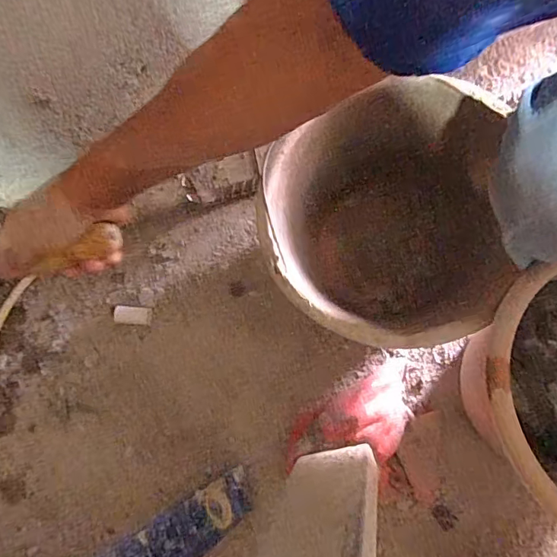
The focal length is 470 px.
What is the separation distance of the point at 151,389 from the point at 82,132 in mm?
300

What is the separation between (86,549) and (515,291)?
20.15 inches

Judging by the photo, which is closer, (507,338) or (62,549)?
(507,338)

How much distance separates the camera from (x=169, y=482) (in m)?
0.536

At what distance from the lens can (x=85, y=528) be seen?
0.526 metres

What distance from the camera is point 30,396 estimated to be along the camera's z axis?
21.86 inches

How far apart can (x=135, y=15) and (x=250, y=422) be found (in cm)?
43.0

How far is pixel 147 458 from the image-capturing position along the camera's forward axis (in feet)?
1.788

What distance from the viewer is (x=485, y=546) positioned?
0.528 metres

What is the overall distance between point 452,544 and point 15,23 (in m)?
0.653

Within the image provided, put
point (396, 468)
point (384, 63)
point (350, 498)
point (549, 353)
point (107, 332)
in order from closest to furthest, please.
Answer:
point (384, 63) < point (350, 498) < point (549, 353) < point (396, 468) < point (107, 332)

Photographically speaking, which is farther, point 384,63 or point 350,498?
point 350,498

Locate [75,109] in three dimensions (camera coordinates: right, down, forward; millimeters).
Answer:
(-198, -165, 460)

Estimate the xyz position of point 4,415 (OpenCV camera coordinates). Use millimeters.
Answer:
(-320, 160, 552)

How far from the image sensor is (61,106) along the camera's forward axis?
449 millimetres

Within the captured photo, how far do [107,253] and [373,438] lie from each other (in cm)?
32.7

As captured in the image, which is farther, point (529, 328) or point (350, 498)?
point (529, 328)

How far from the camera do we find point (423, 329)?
0.392 m

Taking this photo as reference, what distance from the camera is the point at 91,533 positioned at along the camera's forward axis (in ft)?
1.716

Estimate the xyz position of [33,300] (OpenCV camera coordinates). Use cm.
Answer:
(-29.7, 2.6, 57.2)

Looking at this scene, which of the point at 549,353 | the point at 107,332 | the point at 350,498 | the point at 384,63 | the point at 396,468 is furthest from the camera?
the point at 107,332

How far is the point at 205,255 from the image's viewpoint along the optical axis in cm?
58.2

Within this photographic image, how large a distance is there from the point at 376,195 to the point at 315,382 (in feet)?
0.757
